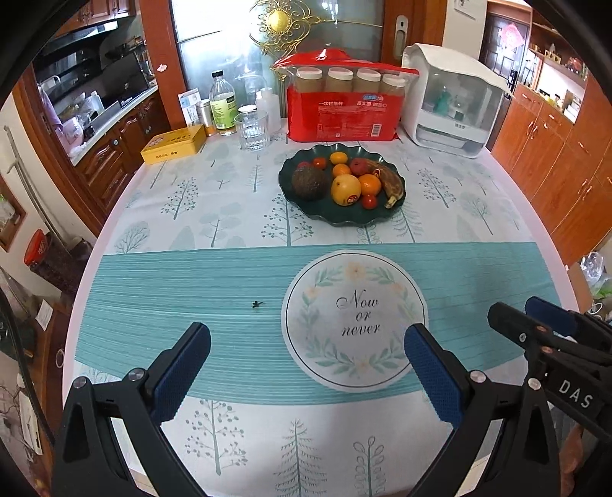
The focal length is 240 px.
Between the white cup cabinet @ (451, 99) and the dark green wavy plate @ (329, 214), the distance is 48.3 centimeters.
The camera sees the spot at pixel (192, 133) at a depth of 52.0 centimeters.
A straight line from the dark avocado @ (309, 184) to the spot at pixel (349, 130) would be 26.1 centimeters long.
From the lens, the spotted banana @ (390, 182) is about 38.5 centimeters away.
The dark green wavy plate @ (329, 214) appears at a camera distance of 38.9 centimeters.
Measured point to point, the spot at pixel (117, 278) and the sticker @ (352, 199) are 45.1 centimeters apart.
